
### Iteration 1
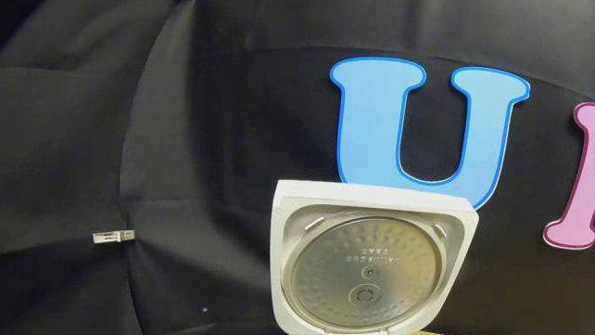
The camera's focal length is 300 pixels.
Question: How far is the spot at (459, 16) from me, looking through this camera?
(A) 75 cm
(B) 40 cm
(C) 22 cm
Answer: B

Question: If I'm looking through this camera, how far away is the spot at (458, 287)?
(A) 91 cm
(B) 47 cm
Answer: B

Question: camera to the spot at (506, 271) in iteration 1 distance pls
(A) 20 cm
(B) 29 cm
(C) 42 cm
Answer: C

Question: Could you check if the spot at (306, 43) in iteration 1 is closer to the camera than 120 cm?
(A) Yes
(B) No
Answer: A


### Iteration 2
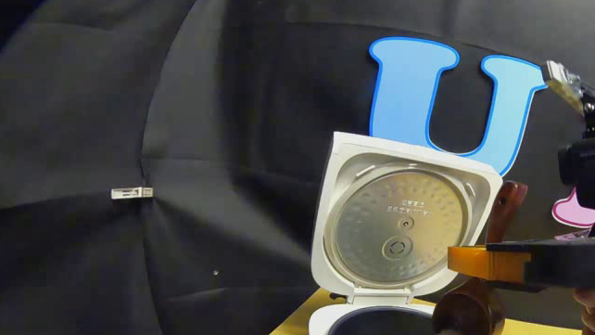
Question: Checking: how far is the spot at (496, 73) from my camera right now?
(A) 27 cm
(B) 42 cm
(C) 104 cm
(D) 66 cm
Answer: B

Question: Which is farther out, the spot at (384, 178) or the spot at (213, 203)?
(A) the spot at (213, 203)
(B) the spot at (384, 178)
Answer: A

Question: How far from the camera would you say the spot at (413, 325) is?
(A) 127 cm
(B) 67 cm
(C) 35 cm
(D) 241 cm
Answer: C


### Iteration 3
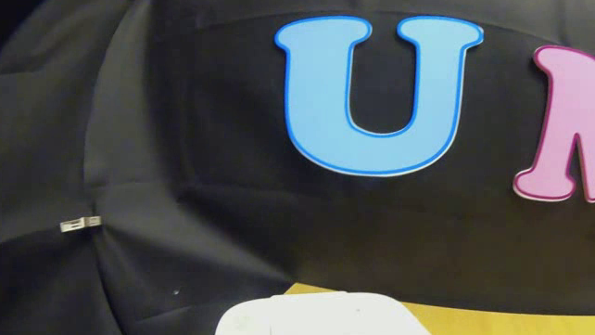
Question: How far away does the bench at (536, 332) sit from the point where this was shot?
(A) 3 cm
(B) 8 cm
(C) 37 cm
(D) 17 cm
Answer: C

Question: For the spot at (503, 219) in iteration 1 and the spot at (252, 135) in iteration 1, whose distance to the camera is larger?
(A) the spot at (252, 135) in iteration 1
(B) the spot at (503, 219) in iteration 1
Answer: A

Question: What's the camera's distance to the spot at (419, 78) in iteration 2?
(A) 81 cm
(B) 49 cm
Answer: B

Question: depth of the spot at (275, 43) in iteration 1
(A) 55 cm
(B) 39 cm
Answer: A

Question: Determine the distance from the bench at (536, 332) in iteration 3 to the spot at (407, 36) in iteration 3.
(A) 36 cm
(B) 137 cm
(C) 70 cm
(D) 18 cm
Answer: C

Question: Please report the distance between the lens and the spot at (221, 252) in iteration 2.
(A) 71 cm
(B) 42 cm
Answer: A

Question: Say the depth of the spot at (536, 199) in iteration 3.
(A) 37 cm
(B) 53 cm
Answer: A

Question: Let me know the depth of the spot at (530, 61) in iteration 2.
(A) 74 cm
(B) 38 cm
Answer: B

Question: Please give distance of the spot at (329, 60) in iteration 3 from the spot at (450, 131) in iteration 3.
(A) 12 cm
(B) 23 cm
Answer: B

